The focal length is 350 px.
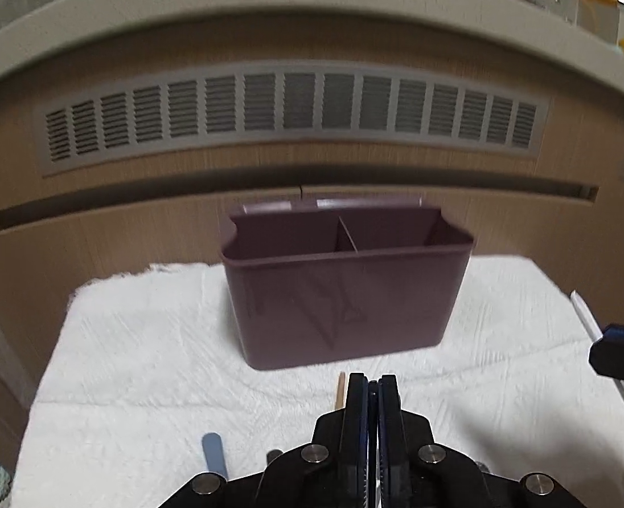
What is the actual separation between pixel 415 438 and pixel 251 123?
1.025 ft

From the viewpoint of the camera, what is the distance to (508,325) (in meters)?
0.31

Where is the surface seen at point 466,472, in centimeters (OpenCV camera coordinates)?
(3.3, 4.9, 6.1)

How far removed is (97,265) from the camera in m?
0.37

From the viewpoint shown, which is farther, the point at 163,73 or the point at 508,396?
the point at 163,73

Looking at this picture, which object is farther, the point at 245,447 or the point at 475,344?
the point at 475,344

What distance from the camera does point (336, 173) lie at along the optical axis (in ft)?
1.20

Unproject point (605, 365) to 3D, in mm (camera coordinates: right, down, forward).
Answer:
(127, 46, 107)

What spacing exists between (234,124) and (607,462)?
44.8 cm

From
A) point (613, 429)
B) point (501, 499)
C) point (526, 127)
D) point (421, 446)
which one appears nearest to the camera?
point (501, 499)

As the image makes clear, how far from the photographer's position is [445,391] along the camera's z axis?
24.9cm

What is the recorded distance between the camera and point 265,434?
222mm

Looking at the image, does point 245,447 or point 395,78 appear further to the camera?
point 395,78

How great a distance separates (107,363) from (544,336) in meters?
0.43

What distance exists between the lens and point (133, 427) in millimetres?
219

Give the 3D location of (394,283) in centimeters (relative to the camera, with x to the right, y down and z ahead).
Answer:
(5.9, 2.1, 24.6)

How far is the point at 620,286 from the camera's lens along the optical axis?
51.0 centimetres

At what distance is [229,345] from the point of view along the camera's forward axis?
0.979 feet

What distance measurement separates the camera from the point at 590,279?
1.593 feet

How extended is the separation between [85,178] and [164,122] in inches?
4.38

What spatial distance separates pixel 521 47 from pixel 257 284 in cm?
35.6

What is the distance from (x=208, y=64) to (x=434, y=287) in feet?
0.94

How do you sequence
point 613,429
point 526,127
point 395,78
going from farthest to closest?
1. point 526,127
2. point 395,78
3. point 613,429
